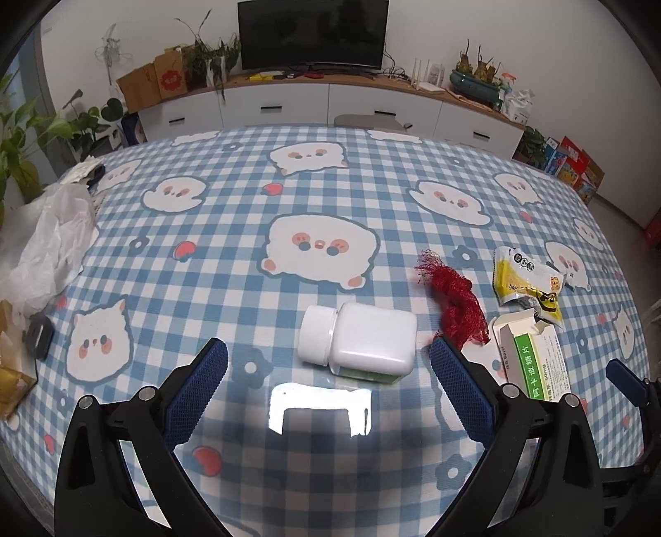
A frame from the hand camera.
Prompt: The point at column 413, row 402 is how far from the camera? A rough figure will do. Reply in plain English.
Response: 151 millimetres or so.

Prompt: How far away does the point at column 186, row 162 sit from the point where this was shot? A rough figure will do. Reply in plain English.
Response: 306 millimetres.

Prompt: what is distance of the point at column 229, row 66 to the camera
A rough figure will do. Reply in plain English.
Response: 900 millimetres.

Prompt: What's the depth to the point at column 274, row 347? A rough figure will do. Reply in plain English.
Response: It's roughly 171 millimetres from the lens.

